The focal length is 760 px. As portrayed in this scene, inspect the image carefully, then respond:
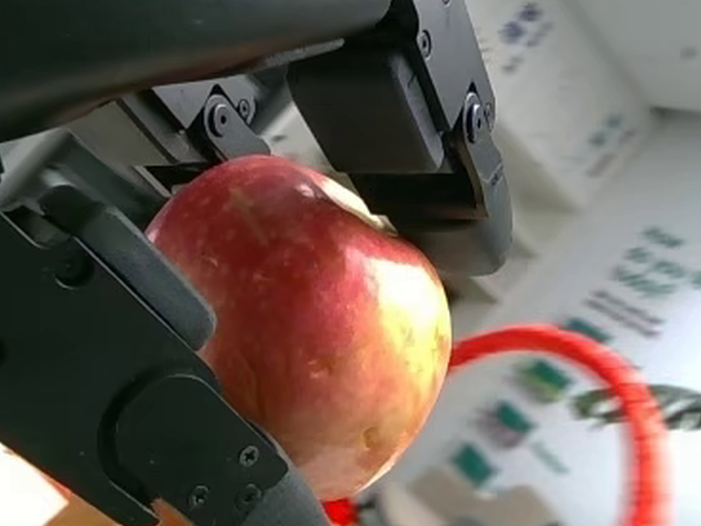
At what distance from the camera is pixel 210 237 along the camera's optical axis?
13.7 cm

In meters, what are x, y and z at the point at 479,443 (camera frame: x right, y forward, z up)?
(0.651, 3.840, -0.906)

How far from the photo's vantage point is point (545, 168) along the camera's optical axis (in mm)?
4160

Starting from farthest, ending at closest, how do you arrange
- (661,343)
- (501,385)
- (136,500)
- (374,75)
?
(501,385) → (661,343) → (374,75) → (136,500)

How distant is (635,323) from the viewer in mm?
3563

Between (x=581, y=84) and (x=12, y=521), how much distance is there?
4.15 m

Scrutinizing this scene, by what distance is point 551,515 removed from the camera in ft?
10.10

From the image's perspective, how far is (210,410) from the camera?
99mm

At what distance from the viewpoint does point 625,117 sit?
13.823 feet

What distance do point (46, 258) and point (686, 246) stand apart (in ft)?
12.74

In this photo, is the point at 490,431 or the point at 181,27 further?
the point at 490,431

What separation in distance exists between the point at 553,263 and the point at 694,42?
1.36 m

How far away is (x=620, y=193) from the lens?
4.12 m

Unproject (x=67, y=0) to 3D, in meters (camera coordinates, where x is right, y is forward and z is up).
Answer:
(-0.024, 0.064, 0.022)

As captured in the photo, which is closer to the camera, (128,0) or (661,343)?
(128,0)

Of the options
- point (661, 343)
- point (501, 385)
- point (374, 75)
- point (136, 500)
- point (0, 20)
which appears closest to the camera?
point (0, 20)

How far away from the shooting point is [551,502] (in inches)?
131.42

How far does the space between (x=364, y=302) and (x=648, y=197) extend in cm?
416.0

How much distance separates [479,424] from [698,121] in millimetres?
2031

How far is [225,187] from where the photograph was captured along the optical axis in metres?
0.14

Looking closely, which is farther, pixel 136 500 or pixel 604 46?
pixel 604 46

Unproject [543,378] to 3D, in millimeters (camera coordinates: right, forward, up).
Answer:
(972, 3790, -577)
